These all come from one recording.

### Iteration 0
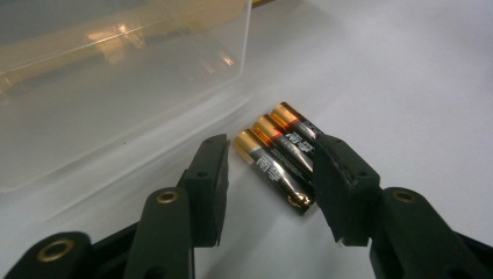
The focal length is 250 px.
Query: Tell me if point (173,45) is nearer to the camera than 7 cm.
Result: No
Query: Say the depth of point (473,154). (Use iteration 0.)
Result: About 15 cm
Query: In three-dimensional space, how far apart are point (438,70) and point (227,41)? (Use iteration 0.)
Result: About 16 cm

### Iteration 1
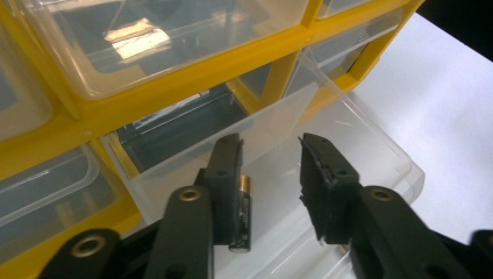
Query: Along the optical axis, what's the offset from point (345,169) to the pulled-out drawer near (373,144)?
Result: About 18 cm
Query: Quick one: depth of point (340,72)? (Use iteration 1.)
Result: About 26 cm

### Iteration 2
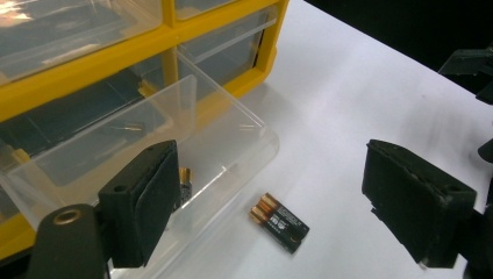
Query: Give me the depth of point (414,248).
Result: About 7 cm
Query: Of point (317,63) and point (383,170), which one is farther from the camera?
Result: Point (317,63)
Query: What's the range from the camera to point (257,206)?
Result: About 22 cm
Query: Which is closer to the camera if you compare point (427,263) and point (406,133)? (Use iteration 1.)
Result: Point (427,263)
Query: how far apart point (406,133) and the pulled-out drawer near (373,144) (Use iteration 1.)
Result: About 5 cm
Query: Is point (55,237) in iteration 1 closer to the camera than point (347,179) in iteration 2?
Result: Yes
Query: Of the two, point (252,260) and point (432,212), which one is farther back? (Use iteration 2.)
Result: Point (252,260)
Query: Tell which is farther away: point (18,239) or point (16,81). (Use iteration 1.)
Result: Point (18,239)
